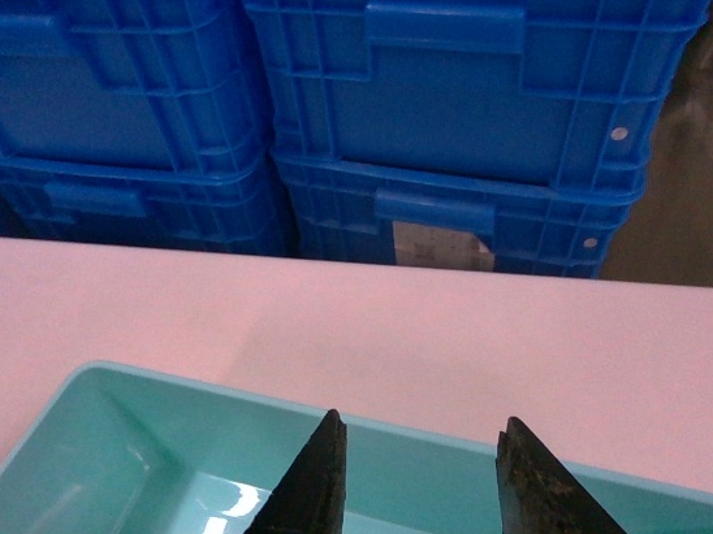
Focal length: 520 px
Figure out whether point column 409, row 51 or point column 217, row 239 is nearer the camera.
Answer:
Going with point column 409, row 51.
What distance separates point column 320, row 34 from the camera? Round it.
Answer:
Maybe 37 centimeters.
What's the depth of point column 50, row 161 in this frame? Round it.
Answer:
Estimated at 49 centimeters.
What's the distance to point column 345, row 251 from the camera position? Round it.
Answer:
53 centimeters.
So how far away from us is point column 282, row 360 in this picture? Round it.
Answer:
About 39 centimeters from the camera.
